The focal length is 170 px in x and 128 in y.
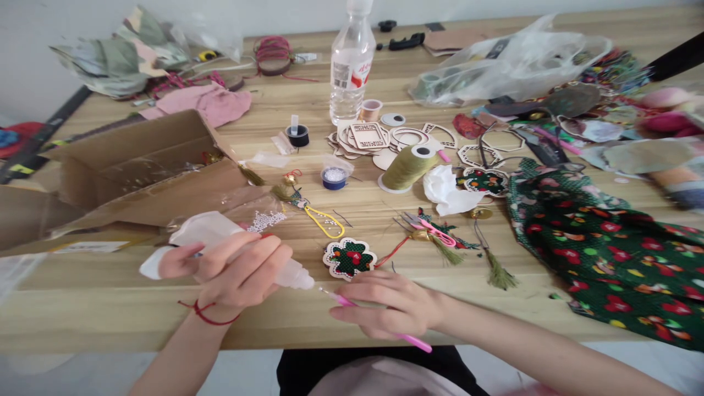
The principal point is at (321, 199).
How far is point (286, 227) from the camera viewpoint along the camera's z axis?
0.300 meters

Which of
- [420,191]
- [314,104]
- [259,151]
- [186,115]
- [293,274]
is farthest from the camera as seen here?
[314,104]

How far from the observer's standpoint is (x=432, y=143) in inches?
13.99

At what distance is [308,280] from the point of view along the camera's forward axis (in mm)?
156

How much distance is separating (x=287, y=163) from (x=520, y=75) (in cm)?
51.0

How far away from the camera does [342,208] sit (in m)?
0.311

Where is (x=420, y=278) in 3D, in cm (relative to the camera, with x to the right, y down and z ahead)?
(14.7, 15.5, 25.3)

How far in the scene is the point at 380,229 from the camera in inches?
11.41

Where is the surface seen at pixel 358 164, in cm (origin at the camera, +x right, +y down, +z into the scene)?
(7.9, -9.4, 35.3)

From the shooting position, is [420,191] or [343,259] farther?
[420,191]

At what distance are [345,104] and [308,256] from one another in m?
0.396

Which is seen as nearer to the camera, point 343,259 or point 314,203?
point 343,259

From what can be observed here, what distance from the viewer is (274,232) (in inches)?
11.68

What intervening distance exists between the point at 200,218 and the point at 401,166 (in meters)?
0.256

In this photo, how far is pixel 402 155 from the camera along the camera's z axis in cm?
23.8

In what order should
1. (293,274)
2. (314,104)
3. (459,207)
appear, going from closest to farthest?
(293,274) < (459,207) < (314,104)

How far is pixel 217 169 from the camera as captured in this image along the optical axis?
0.661ft

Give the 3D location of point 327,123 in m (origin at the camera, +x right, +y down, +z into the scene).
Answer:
(0.016, -0.246, 0.422)

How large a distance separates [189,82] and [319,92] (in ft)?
1.198

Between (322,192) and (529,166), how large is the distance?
1.091 feet

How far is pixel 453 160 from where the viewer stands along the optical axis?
34.7cm

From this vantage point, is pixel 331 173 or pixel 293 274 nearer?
pixel 293 274

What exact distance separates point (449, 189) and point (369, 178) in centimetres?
14.0
